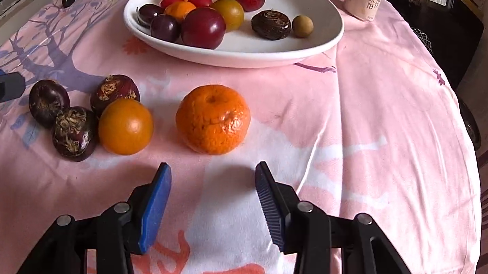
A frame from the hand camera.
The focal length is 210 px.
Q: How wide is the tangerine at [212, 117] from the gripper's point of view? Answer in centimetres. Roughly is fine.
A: Approximately 4 centimetres.
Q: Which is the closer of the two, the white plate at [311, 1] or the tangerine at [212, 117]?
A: That's the tangerine.
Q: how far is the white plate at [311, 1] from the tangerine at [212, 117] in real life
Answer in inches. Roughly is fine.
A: About 9 inches apart.
